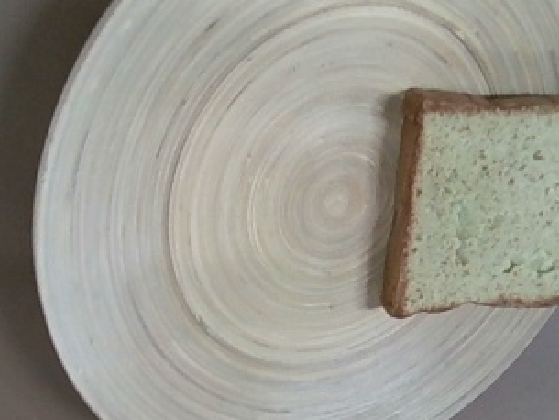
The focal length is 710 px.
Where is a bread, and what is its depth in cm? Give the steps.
Position in the image: (528, 195)
Endpoints: (522, 304), (533, 95)
Apparent size = sqrt((533 - 522)^2 + (304 - 95)^2) = 209 px
Actual size: about 11.2 cm
Depth = focal length * actual size / apparent size = 710 * 11.2 / 209 = 38.0 cm
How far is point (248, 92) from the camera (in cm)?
30.1
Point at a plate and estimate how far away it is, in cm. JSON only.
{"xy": [213, 215], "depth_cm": 32.2}
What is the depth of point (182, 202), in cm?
31.0
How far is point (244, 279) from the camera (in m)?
0.346
